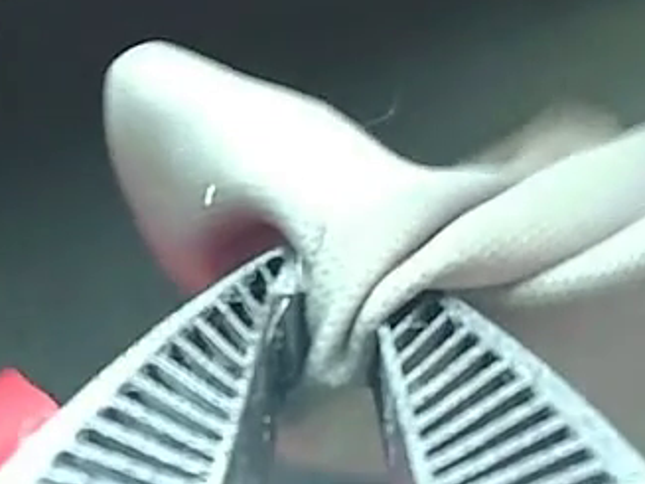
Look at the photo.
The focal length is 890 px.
depth of pixel (519, 370) = 0.10 metres.
pixel (417, 111) camera range = 0.44 metres.
pixel (638, 68) vs pixel (521, 441) farther = Pixel (638, 68).
shallower of pixel (401, 12) and pixel (127, 374) = Pixel (127, 374).
depth reading for pixel (423, 147) = 0.43 metres.
Euclidean pixel (423, 147)–pixel (417, 111) = 0.02 metres.
